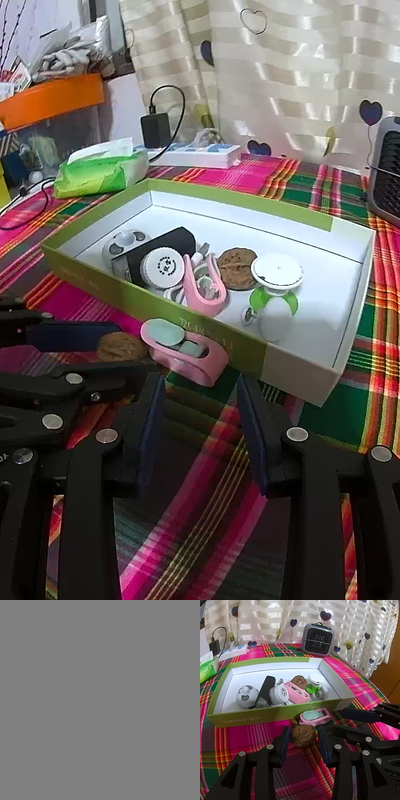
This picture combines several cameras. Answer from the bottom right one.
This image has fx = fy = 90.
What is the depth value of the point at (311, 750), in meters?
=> roughly 0.112 m
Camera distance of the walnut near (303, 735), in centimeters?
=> roughly 10.5 cm
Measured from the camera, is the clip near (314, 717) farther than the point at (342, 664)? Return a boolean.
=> false
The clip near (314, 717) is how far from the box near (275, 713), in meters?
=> roughly 0.051 m
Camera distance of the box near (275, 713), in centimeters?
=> roughly 11.6 cm
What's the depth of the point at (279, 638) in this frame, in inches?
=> roughly 15.9 in
